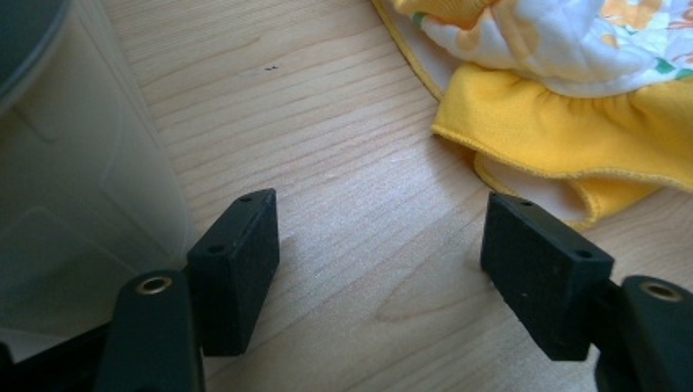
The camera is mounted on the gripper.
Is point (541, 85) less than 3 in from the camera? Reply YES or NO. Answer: NO
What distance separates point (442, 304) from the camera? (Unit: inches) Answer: 4.1 in
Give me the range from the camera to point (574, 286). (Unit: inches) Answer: 2.5 in
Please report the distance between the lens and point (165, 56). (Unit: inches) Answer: 5.9 in
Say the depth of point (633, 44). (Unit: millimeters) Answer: 106 mm
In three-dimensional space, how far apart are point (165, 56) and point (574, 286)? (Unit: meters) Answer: 0.165 m
